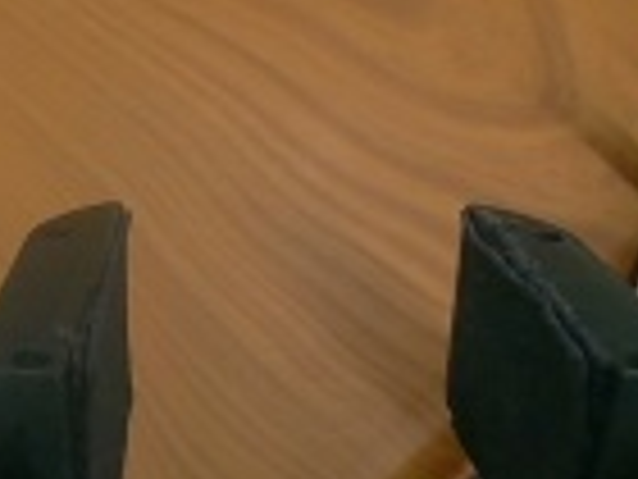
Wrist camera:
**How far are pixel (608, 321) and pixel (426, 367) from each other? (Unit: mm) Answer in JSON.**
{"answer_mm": 90}

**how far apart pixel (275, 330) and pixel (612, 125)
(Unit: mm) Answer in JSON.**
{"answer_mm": 83}

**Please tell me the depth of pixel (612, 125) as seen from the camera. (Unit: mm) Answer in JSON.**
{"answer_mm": 205}

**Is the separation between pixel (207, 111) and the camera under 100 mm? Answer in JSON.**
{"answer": false}

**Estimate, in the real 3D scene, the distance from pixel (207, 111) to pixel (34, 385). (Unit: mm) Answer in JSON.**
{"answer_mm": 126}

